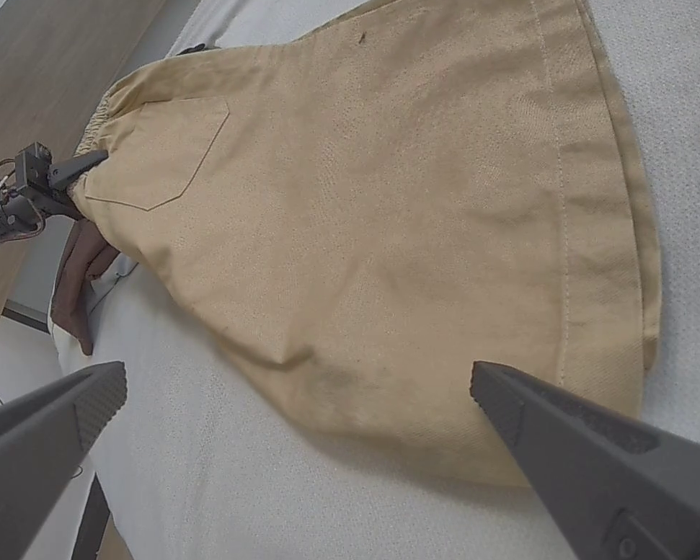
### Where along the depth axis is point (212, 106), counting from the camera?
Approximately 29.3 cm.

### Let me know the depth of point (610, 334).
Approximately 10.2 cm.

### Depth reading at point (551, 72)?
Approximately 13.5 cm.

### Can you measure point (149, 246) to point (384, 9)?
Approximately 23.3 cm.

